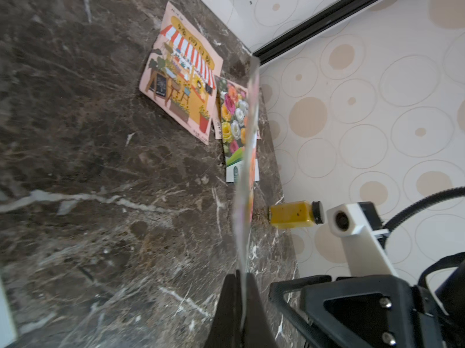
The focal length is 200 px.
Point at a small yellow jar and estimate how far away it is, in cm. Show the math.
Location: (292, 214)
Edge pixels: (294, 202), (297, 227)
Size in pixels = sqrt((297 - 294)**2 + (227 - 202)**2) = 25 px
True size ~ 4.9 cm
Depth = focal length * true size / size in pixels = 200 * 4.9 / 25 = 39.2 cm
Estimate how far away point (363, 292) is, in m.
0.150
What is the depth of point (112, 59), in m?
0.194
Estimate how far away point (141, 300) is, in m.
0.173
